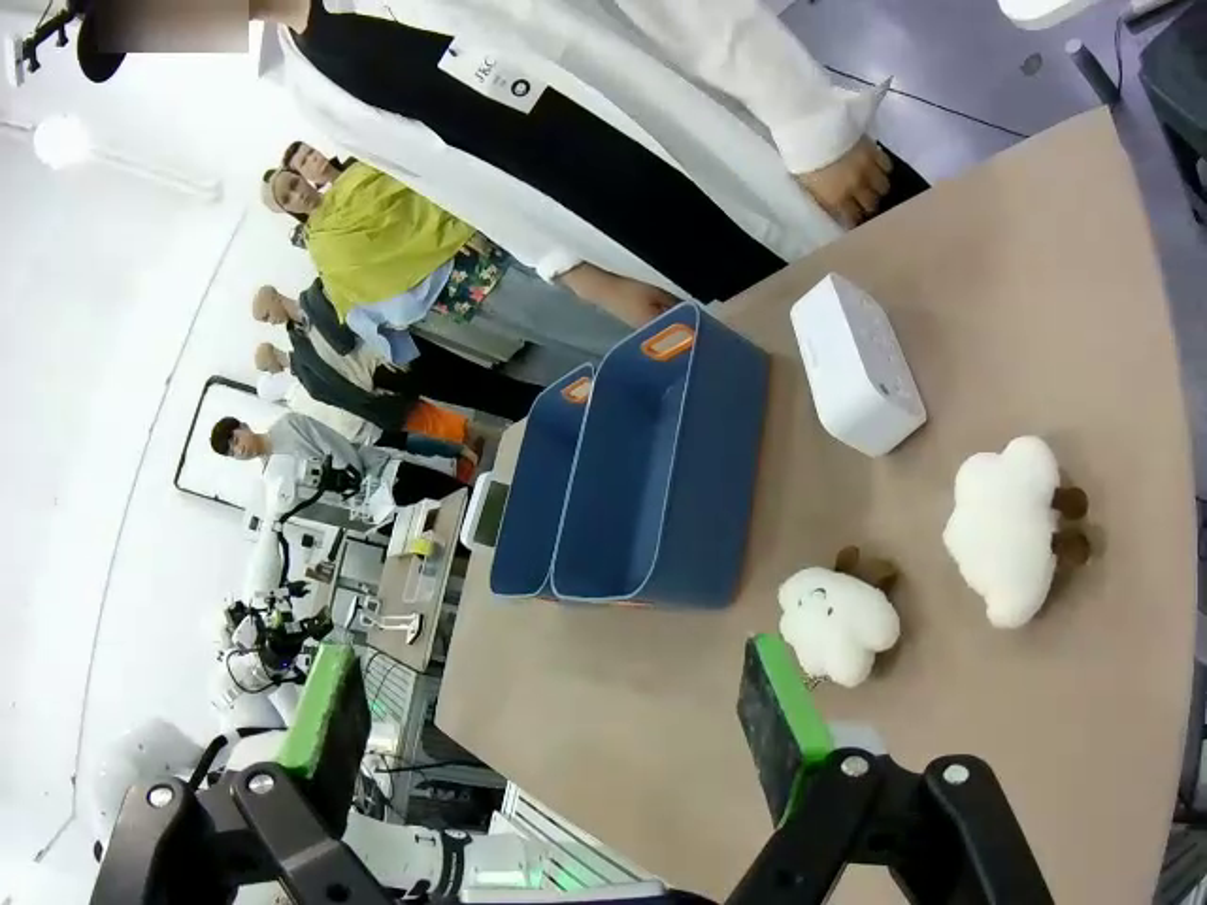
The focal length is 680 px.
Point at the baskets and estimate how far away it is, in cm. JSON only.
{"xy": [670, 491], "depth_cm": 54.6}
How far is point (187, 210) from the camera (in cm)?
455.7
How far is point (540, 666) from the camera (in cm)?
87.7
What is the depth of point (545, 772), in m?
0.77
